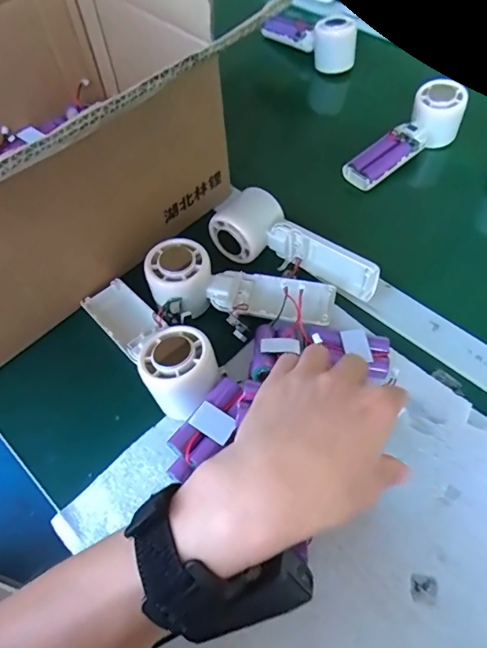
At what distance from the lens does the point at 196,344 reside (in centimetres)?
34.8

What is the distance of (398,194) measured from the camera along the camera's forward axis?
0.601 metres

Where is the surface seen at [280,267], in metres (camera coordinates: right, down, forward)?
(0.037, -0.056, 0.461)

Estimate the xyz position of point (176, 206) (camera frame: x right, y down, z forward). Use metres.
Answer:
(-0.066, -0.115, 0.456)

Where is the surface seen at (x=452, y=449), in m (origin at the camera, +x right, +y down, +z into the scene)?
(0.156, 0.095, 0.348)

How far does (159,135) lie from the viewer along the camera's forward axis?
1.290 feet

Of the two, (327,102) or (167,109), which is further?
(327,102)

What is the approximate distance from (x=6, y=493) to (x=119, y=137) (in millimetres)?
1273

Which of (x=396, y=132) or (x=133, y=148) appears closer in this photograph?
(x=133, y=148)

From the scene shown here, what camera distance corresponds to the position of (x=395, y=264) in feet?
2.033

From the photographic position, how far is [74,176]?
1.150 feet

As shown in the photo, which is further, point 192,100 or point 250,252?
point 250,252

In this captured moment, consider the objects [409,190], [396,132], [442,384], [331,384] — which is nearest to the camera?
[331,384]

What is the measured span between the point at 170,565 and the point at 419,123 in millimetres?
529

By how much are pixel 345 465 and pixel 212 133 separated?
1.121 feet

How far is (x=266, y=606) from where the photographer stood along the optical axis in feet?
0.772

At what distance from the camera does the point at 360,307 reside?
418 millimetres

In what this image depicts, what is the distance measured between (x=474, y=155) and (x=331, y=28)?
26.2cm

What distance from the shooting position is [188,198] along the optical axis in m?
0.462

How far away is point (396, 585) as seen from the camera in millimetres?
304

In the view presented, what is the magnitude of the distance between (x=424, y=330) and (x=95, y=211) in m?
0.308

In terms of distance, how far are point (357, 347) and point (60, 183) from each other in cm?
26.1

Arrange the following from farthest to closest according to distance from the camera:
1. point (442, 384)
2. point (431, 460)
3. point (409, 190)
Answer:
point (409, 190)
point (442, 384)
point (431, 460)
